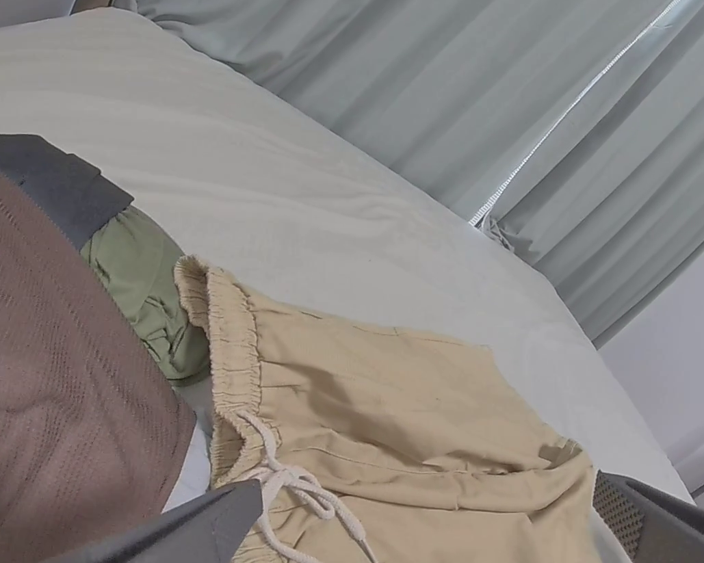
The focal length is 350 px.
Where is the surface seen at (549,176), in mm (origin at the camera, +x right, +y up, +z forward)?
(787, 443, 1273)

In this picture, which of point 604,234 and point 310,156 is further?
point 604,234

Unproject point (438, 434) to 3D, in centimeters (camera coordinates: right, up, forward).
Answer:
(6.2, -11.6, 24.7)

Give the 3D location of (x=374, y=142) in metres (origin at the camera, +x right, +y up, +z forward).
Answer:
(0.066, 0.468, 1.160)

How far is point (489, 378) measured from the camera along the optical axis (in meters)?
0.484

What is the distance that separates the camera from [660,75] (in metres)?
0.922

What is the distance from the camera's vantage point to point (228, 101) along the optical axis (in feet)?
2.354

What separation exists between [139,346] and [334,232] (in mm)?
374

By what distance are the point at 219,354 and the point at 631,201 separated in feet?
5.908

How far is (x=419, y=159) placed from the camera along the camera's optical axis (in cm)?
120.5

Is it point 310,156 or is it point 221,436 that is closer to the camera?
point 221,436

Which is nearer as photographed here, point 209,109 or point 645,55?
point 209,109

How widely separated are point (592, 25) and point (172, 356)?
145.1cm

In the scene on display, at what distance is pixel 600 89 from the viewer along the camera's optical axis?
1.013 m

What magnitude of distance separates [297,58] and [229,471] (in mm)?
1098

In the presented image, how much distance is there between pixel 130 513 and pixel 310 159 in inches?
27.79

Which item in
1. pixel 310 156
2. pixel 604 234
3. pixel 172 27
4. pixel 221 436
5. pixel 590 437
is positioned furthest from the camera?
pixel 604 234

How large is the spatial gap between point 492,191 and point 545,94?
0.416 metres

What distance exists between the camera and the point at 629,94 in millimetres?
1011

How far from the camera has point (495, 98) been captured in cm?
105.9

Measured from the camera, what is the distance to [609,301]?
1.656m

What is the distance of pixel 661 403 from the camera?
59.08 inches

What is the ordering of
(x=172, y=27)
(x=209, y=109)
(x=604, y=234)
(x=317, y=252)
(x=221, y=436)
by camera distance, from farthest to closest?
(x=604, y=234)
(x=172, y=27)
(x=209, y=109)
(x=317, y=252)
(x=221, y=436)
